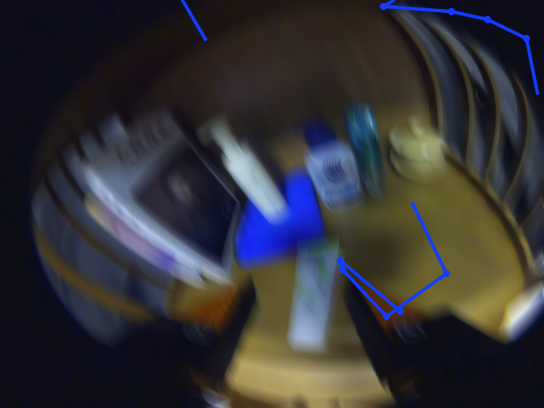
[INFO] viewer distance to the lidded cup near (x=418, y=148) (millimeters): 181
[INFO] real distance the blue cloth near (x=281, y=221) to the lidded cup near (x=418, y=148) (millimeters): 230
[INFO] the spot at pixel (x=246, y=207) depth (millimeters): 355
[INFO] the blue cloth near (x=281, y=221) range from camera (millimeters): 267
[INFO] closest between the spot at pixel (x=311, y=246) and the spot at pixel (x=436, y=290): spot at pixel (x=436, y=290)
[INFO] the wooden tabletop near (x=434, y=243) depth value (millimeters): 146
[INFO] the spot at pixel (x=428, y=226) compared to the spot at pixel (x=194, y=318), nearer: spot at pixel (x=194, y=318)
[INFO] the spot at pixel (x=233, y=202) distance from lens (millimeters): 332
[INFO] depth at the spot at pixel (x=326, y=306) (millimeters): 163
